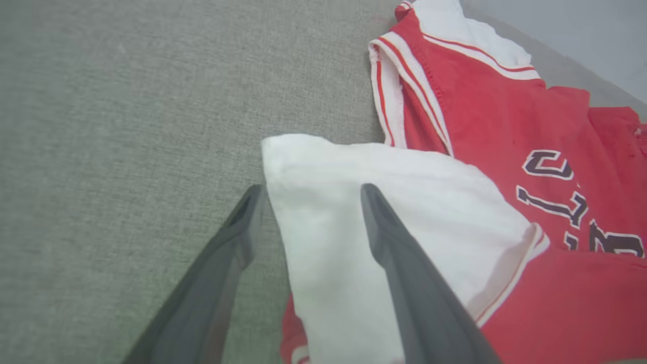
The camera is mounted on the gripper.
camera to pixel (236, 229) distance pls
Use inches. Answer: Approximately 3.1 in.
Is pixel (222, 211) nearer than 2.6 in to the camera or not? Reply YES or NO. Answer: NO.
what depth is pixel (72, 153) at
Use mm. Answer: Approximately 113 mm.
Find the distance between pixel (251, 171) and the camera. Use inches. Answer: Approximately 5.3 in.
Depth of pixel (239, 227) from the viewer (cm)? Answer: Approximately 8.0 cm.
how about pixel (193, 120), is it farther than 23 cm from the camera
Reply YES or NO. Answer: NO.
